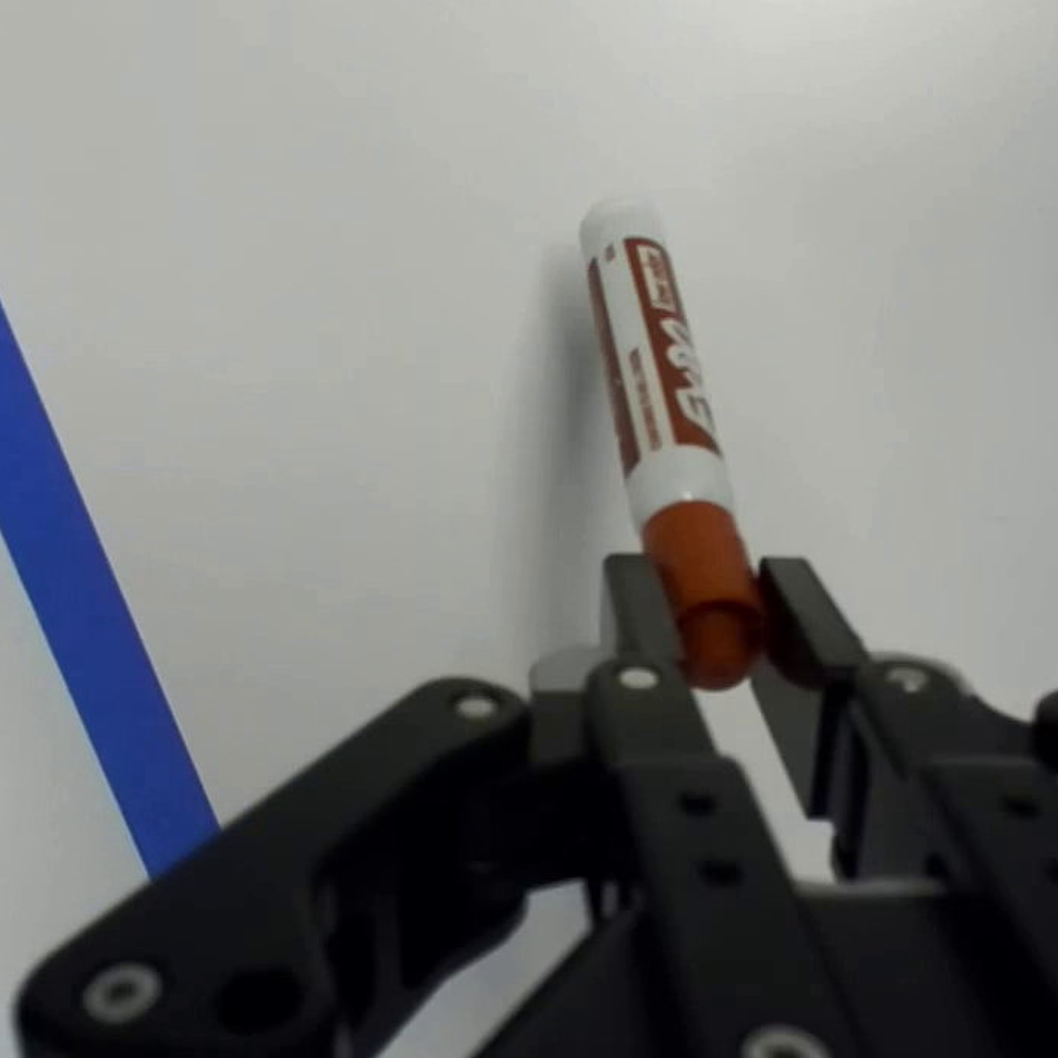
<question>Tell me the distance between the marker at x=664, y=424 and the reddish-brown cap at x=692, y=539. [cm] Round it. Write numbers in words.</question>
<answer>three centimetres</answer>
